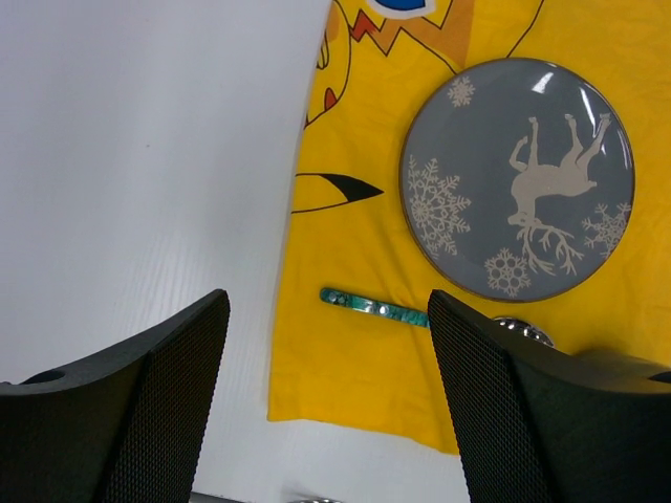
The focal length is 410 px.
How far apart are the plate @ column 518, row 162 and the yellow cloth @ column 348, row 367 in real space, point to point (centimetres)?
23.8 centimetres
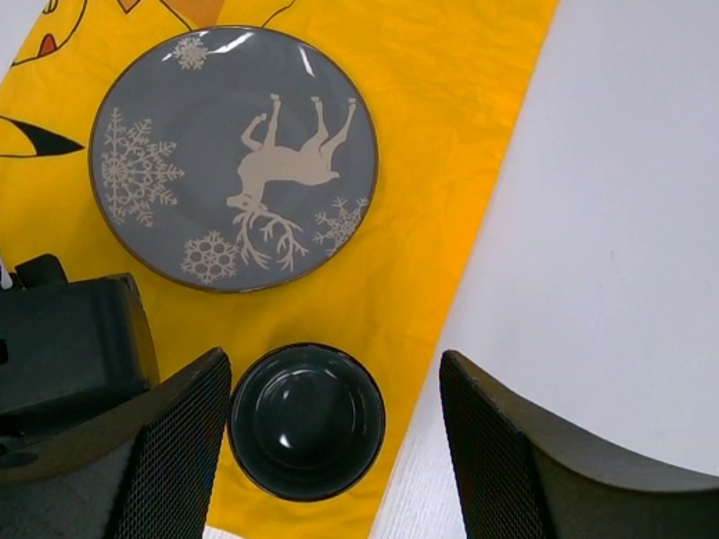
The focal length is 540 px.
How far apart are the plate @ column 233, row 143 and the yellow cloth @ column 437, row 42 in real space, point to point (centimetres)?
19.4 centimetres
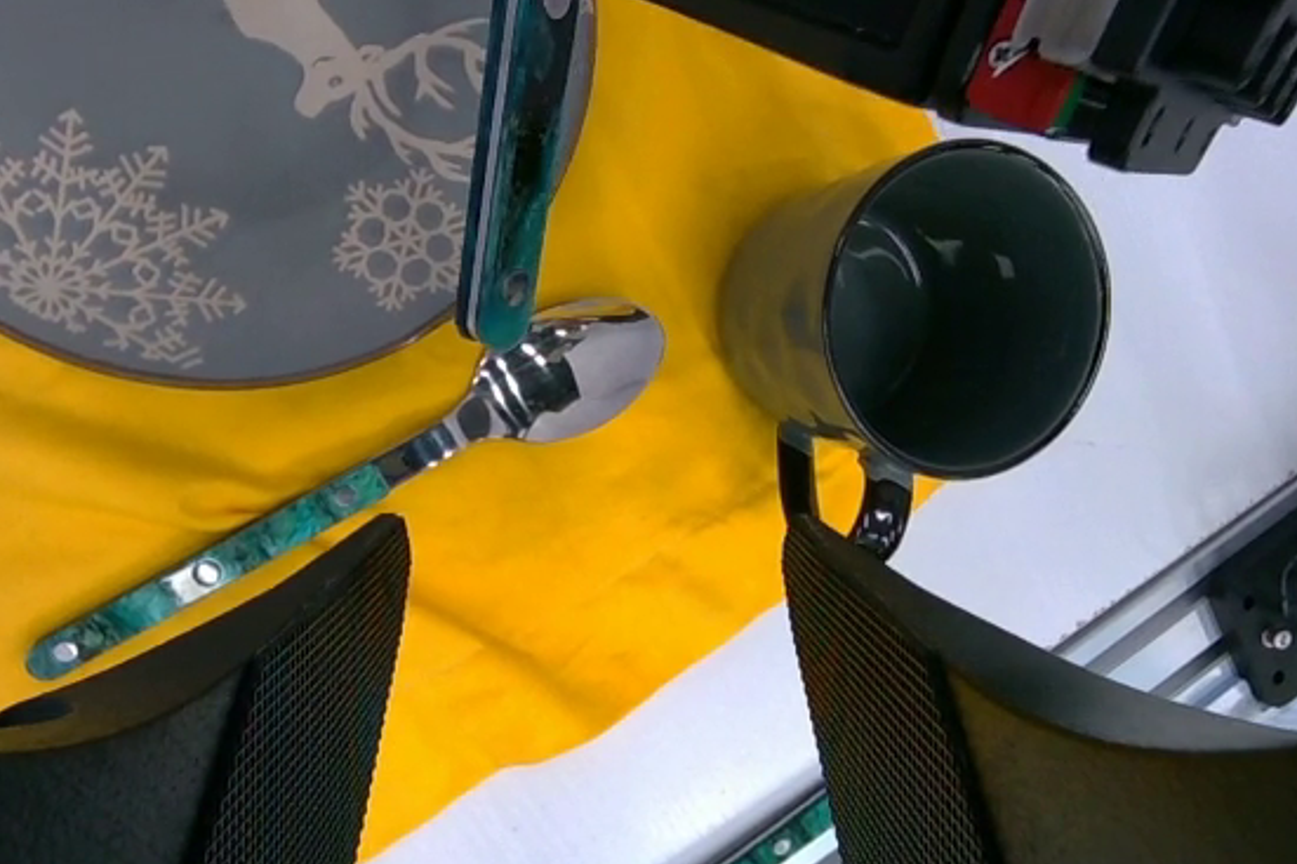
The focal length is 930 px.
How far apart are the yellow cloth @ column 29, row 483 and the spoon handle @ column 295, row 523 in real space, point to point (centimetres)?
7.3 centimetres
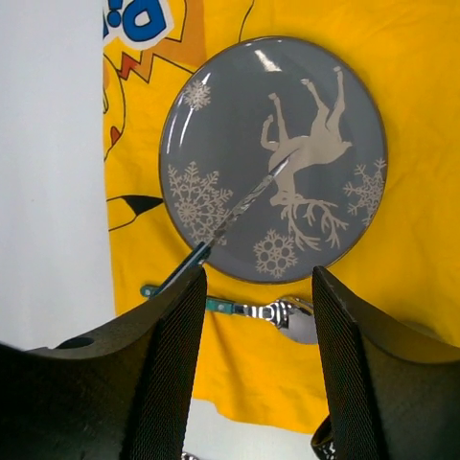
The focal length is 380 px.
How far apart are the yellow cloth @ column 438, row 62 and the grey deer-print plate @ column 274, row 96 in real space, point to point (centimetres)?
13.2 centimetres
